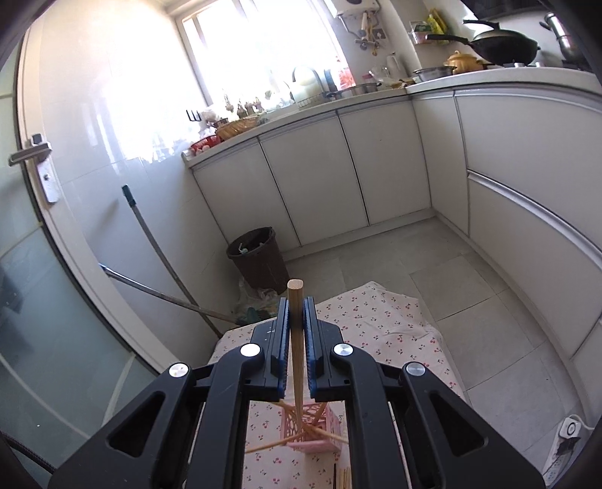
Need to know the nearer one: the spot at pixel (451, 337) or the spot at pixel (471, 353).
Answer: the spot at pixel (471, 353)
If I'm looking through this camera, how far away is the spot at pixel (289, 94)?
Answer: approx. 137.6 cm
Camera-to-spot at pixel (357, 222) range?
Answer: approx. 124.2 cm
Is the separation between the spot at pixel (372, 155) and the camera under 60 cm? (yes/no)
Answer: no
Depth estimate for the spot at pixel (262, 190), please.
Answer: approx. 115.6 cm
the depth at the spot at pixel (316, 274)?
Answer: approx. 121.1 cm
